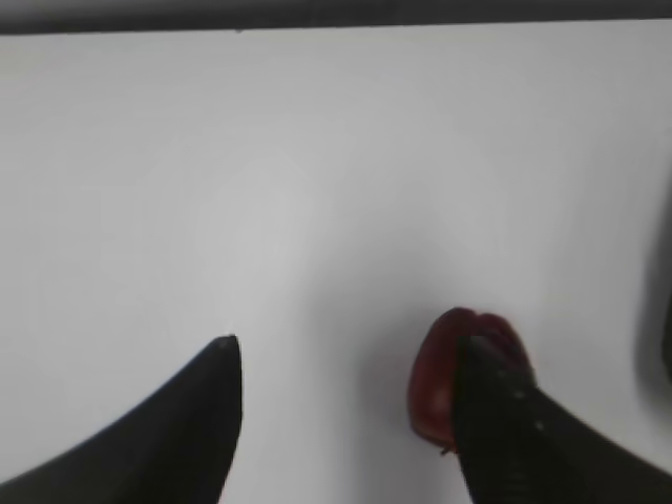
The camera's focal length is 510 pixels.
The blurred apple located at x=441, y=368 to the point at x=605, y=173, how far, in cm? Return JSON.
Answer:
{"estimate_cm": 17.3}
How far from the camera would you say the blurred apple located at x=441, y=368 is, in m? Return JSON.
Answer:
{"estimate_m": 0.283}
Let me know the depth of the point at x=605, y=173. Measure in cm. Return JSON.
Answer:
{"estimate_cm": 34.0}
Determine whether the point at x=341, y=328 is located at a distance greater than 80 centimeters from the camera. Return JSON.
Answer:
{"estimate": false}
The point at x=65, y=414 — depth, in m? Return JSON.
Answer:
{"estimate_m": 0.336}
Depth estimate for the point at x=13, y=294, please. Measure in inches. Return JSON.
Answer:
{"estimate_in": 13.4}
